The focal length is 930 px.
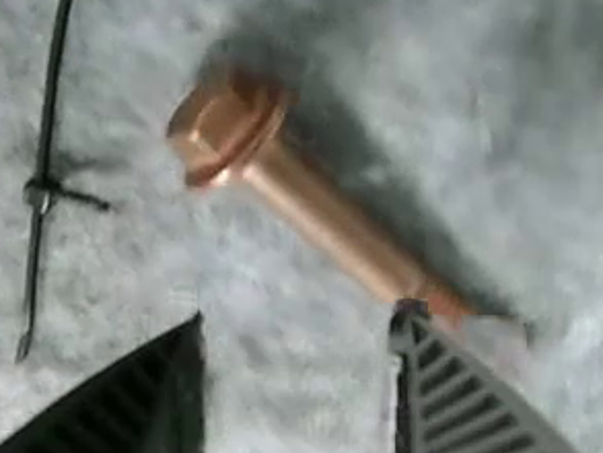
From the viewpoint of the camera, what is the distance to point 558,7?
13.2cm

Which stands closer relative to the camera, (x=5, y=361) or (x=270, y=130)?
(x=270, y=130)

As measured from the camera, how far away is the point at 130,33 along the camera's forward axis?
0.452 feet

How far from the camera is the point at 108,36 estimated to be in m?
0.138

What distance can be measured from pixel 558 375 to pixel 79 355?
0.272 feet

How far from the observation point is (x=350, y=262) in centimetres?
15.1

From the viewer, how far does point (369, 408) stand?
166 mm

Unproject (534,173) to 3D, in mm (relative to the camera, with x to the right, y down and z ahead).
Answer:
(35, -8, 144)

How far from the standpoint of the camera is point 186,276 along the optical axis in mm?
156

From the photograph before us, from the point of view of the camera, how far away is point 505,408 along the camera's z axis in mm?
97

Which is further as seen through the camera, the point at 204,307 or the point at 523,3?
the point at 204,307

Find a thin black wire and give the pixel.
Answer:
(62, 29)

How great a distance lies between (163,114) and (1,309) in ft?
0.160

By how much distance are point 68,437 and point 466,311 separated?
0.244 ft

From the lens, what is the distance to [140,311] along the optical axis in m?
0.160

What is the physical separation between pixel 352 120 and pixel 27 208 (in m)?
0.056

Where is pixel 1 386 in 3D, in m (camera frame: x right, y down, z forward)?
(-0.056, 0.030, 0.169)
